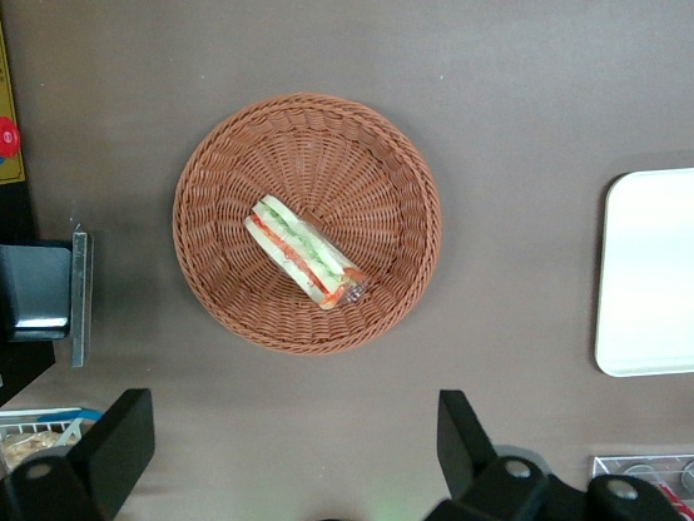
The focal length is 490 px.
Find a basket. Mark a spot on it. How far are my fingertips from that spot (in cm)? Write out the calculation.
Where the fingertips would meet: pixel (299, 397), depth ≈ 16.3 cm
Basket: pixel (322, 153), depth ≈ 54.6 cm
Ahead = object depth - fingertip depth = 54.6 - 16.3 = 38.3 cm
Right of the fingertips ≈ -0.2 cm
Down from the fingertips ≈ -15.2 cm
Distance = sqrt(ahead^2 + right^2 + down^2) = sqrt(38.3^2 + (-0.2)^2 + (-15.2)^2) = 41.2 cm
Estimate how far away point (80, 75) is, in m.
0.54
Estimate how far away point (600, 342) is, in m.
0.61
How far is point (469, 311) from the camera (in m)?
0.61
